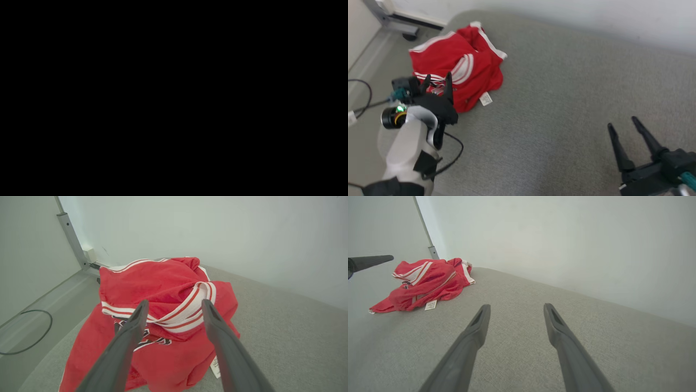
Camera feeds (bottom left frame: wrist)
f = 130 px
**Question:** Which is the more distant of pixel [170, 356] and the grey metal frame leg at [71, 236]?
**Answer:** the grey metal frame leg at [71, 236]

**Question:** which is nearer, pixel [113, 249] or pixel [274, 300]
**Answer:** pixel [274, 300]

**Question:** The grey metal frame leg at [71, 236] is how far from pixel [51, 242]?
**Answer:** ~98 mm

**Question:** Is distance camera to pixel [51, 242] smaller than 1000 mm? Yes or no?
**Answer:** yes

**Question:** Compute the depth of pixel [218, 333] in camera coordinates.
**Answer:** ~77 mm

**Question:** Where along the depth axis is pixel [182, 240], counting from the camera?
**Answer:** ~545 mm

